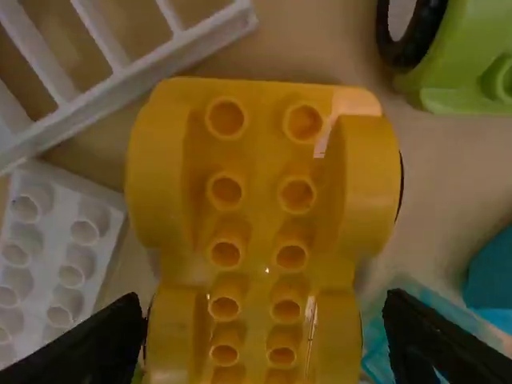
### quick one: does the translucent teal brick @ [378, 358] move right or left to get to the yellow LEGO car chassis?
Left.

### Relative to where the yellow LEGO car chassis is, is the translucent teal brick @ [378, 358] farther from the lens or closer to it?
Farther.

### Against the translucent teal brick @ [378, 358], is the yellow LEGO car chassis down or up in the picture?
Up.

